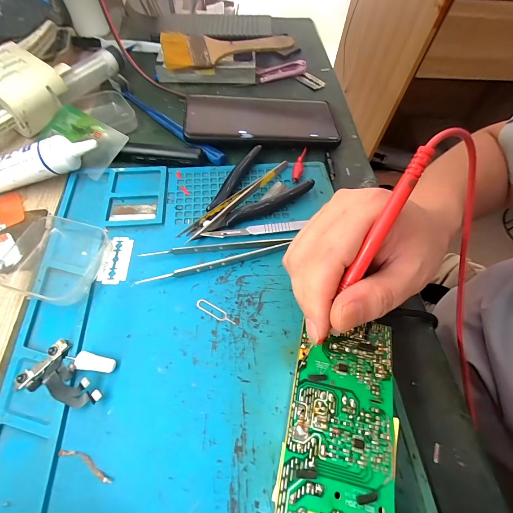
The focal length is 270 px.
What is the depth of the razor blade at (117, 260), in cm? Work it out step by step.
Edges: (127, 237), (108, 285)
True span parallel to the image plane ≈ 4.1 cm
Apparent span = √((127 - 108)² + (285 - 237)²) = 52 px
Distance = focal length × true span / apparent span = 270 × 4.1 / 52 = 21.3 cm
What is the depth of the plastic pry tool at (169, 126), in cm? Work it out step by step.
Edges: (122, 93), (225, 163)
True span parallel to the image plane ≈ 13.6 cm
Apparent span = √((225 - 122)² + (163 - 93)²) = 125 px
Distance = focal length × true span / apparent span = 270 × 13.6 / 125 = 29.4 cm
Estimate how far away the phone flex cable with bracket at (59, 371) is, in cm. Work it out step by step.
Edges: (25, 369), (100, 400)
True span parallel to the image plane ≈ 5.2 cm
Apparent span = √((100 - 25)² + (400 - 369)²) = 81 px
Distance = focal length × true span / apparent span = 270 × 5.2 / 81 = 17.3 cm
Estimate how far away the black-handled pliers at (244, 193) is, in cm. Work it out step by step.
Edges: (188, 241), (287, 162)
True span parallel to the image plane ≈ 11.6 cm
Apparent span = √((287 - 188)² + (241 - 162)²) = 127 px
Distance = focal length × true span / apparent span = 270 × 11.6 / 127 = 24.7 cm
